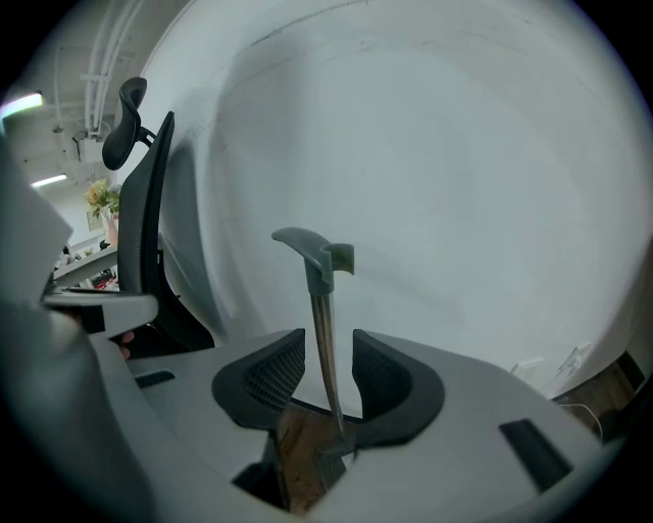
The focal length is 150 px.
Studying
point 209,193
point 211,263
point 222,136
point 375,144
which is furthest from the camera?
point 211,263

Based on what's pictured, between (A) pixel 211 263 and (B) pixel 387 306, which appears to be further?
(A) pixel 211 263

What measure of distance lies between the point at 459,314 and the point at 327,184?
0.245 meters

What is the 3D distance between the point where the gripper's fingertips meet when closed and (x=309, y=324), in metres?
0.181

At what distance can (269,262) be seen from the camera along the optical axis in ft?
0.839

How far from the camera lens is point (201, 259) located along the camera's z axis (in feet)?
1.165

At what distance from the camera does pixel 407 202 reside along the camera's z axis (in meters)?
0.152

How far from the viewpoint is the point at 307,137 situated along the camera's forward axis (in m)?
0.164

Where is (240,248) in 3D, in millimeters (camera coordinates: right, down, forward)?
(-170, -20, 275)

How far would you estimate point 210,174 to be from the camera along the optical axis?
0.797 ft

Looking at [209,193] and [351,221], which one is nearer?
[351,221]

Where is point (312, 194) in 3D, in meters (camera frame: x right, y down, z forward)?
(-0.020, -0.082, 0.188)

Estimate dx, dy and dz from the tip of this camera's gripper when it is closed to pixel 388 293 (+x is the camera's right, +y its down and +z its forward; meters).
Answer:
(0.087, -0.007, 0.088)

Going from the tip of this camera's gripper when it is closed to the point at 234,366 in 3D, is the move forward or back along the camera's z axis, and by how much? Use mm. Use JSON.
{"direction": "back", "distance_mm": 50}

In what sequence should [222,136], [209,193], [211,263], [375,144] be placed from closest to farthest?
[375,144], [222,136], [209,193], [211,263]

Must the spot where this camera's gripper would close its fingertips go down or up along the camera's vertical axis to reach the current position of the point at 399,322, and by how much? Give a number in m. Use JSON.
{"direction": "down", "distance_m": 0.038}

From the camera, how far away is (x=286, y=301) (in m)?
0.274

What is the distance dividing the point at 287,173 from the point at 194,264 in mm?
421

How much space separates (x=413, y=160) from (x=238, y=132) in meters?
0.270

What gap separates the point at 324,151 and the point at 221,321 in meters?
0.558

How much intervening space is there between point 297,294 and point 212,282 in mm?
290

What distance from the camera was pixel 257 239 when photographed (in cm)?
24.9

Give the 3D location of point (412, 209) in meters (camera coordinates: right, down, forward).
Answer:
(0.093, -0.054, 0.152)

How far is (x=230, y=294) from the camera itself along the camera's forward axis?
13.77 inches

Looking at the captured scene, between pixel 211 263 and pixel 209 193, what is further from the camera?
pixel 211 263

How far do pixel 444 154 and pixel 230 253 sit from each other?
0.384m

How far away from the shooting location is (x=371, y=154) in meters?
0.148
